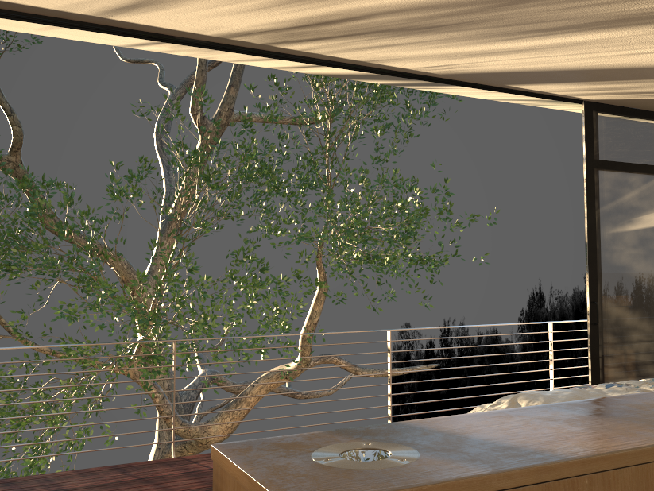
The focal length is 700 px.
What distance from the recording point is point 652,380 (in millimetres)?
3957

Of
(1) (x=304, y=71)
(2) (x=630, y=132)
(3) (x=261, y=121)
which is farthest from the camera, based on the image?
(3) (x=261, y=121)

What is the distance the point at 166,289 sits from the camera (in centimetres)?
845

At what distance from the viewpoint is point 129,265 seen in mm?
12565

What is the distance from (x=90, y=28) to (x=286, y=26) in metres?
1.11

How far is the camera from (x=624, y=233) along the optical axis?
516 centimetres

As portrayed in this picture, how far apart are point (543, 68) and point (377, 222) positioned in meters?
4.52

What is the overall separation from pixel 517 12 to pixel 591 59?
103 centimetres

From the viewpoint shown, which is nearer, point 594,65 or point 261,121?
point 594,65

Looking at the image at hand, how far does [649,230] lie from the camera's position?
17.3ft

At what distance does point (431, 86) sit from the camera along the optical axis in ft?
16.7

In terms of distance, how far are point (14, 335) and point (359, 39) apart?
8.52m

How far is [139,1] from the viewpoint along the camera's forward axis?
10.0 ft

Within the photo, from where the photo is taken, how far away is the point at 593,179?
504 centimetres

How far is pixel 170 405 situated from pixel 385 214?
5.21 m

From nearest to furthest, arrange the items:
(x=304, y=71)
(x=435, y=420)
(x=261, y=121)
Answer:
(x=435, y=420)
(x=304, y=71)
(x=261, y=121)

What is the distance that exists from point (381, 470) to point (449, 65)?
11.5ft

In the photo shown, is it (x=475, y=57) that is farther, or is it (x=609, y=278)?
(x=609, y=278)

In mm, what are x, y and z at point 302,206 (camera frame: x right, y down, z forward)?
(-312, -507, 9066)

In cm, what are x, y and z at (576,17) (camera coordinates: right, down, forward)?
(98, -89, 266)

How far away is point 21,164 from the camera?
36.4 feet

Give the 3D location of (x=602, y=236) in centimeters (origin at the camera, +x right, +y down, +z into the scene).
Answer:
(204, -7, 506)

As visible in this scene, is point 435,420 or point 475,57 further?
point 475,57
